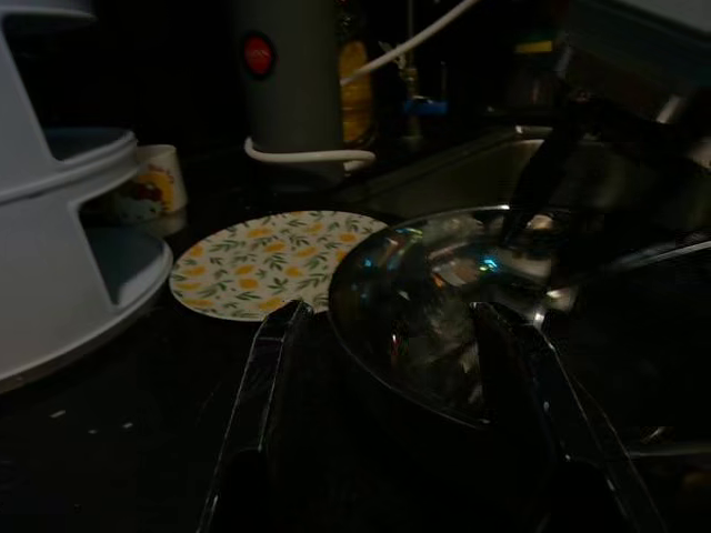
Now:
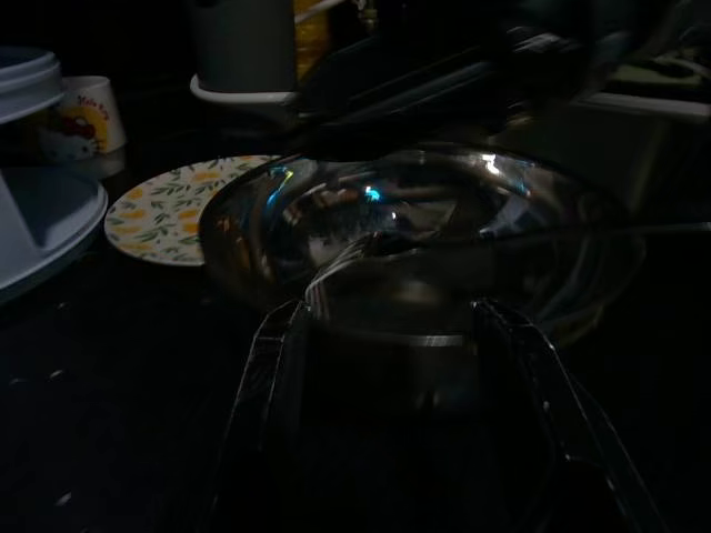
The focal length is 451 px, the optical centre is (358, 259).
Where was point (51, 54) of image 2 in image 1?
[131, 134]
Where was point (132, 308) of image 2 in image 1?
[195, 361]
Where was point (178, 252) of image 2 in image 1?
[236, 308]
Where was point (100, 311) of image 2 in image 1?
[166, 364]
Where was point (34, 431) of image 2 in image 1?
[111, 480]
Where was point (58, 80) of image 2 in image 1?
[135, 156]
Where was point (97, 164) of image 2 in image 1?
[162, 223]
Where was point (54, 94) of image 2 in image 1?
[132, 168]
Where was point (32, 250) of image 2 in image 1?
[108, 307]
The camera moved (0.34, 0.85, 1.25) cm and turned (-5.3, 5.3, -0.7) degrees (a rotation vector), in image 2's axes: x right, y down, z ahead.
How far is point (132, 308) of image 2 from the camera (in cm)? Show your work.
Same point in image 1: (195, 361)
Lens distortion: small
With the camera's turn undone = (195, 361) rotated by (5.3, -5.3, 0.7) degrees = (148, 319)
Disparity in x = 148 − 132 = 16 px
Pixels from centre = 148 − 358 = -210 px
Depth = (focal length × move right − pixels from centre × move ahead) / disparity = (451 × 0.34 − (-210) × 1.25) / 16 = (153.34 − (-262.5)) / 16 = 415.84 / 16 = 26.0 cm
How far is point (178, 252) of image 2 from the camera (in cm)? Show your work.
Same point in image 1: (236, 308)
Lens distortion: small
With the camera's turn undone = (236, 308) rotated by (5.3, -5.3, 0.7) degrees = (190, 265)
Disparity in y = 265 − 252 = 13 px
Pixels from centre = 265 − 259 = 6 px
Depth = (focal length × move down − pixels from centre × move ahead) / disparity = (451 × 0.85 − 6 × 1.25) / 13 = (383.35 − 7.5) / 13 = 375.85 / 13 = 28.9 cm
